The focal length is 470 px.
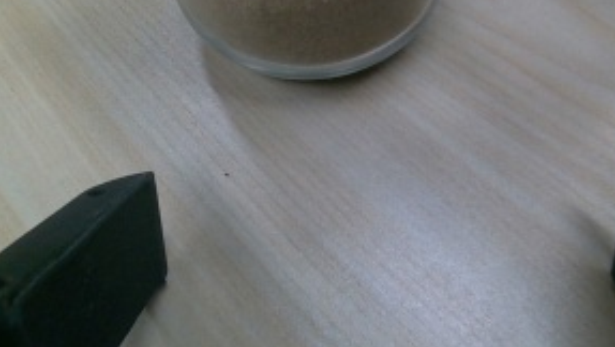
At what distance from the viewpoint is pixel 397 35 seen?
0.482ft

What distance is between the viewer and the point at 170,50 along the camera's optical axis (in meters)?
0.17

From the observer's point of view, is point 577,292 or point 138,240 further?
point 577,292

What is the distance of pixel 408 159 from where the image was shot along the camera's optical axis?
0.15 metres

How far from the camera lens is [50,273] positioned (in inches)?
2.64

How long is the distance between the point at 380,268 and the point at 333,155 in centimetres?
3.9

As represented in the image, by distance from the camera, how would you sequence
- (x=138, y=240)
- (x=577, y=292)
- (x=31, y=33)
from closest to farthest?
(x=138, y=240)
(x=577, y=292)
(x=31, y=33)

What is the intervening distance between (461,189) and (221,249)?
75 millimetres

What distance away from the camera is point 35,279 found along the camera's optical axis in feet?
0.21

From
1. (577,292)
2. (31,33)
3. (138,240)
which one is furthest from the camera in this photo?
(31,33)

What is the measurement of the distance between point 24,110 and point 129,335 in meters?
0.09

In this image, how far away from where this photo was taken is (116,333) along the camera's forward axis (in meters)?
0.09

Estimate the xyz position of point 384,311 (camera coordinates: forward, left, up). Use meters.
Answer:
(0.129, -0.022, -0.038)

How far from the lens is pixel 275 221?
0.467 ft

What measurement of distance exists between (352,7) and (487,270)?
0.08m

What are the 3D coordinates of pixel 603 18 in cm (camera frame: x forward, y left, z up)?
(16.5, -11.2, 5.9)

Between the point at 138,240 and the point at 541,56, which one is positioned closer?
the point at 138,240

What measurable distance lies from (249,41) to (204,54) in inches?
1.34

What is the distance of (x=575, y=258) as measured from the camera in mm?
130

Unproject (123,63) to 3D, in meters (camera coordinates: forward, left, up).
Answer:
(0.170, 0.065, 0.039)

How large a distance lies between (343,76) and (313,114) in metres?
0.02

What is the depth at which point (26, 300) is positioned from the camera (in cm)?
6.3

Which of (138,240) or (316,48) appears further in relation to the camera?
(316,48)
